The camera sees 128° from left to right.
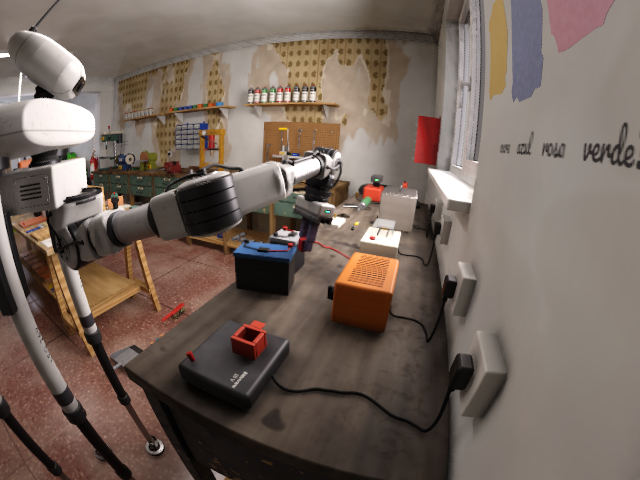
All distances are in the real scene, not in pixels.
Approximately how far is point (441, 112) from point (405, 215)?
3.126 feet

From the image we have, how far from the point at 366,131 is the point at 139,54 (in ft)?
10.50

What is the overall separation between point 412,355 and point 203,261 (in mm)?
2763

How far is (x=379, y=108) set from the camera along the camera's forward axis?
103.75 inches

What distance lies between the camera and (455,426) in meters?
0.35

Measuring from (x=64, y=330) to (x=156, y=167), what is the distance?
2656mm

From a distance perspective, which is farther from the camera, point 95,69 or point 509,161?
point 95,69

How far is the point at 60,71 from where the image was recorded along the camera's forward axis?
300mm

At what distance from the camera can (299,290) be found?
2.583 ft

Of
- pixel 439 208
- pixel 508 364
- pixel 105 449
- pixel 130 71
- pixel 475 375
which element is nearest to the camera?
pixel 508 364

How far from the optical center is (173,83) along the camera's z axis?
3301mm

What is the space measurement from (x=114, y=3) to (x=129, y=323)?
2.60m

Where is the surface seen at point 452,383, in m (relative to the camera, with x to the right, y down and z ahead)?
(0.166, 0.180, 0.301)

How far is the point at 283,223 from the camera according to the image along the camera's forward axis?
3386mm

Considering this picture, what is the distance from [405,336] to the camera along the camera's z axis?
612mm

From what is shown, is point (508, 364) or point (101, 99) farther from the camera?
point (101, 99)

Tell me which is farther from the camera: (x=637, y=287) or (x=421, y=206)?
(x=421, y=206)

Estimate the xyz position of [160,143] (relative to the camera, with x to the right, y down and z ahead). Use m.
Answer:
(-2.395, -1.449, 3.674)

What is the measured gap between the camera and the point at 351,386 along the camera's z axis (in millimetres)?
468

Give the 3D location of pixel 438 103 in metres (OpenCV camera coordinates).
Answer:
(0.981, -1.130, 2.047)

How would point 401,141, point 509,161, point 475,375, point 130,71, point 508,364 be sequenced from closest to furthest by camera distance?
point 508,364 → point 475,375 → point 509,161 → point 401,141 → point 130,71

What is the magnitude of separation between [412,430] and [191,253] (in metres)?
3.15

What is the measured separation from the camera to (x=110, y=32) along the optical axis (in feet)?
5.99
